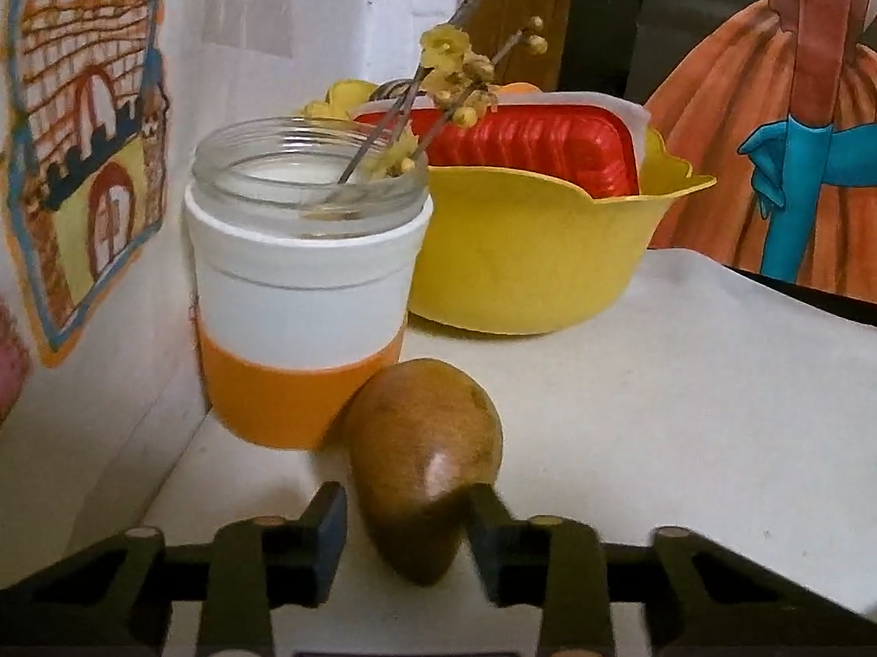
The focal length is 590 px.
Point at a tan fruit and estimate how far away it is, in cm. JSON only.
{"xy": [423, 435], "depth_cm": 16.3}
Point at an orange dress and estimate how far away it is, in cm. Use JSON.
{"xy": [791, 55], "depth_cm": 50.2}
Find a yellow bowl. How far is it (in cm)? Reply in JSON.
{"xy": [519, 254], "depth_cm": 23.8}
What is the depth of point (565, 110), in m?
0.245
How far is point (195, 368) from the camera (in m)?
0.215
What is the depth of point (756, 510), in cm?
21.3
